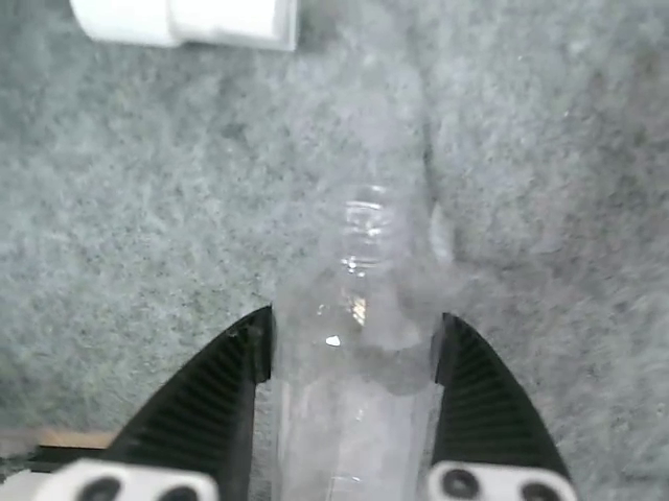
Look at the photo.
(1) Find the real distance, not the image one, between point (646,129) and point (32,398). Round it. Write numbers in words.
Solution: twenty centimetres
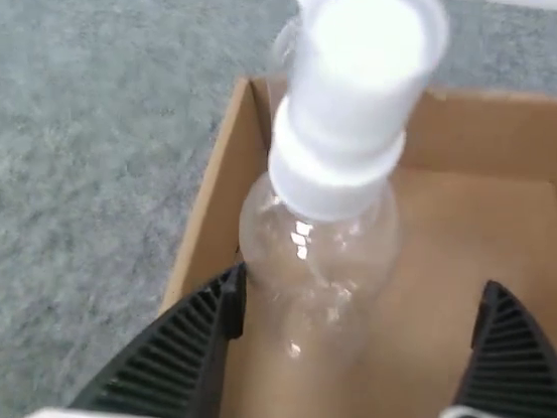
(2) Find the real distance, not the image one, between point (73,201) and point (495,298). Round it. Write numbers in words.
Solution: twenty centimetres
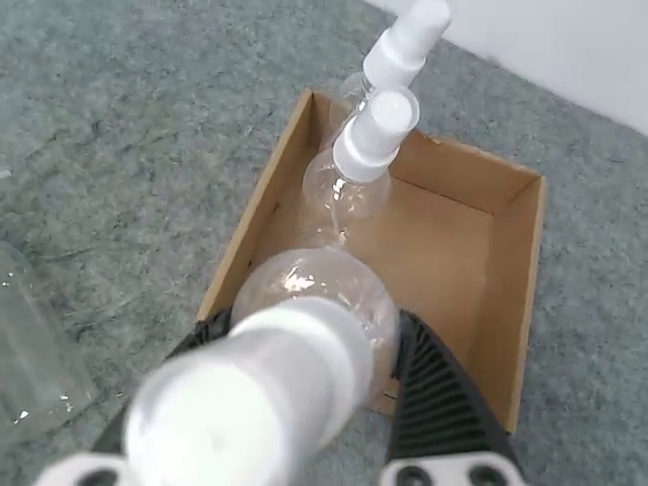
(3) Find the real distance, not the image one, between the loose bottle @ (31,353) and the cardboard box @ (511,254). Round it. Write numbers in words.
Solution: twenty-seven centimetres
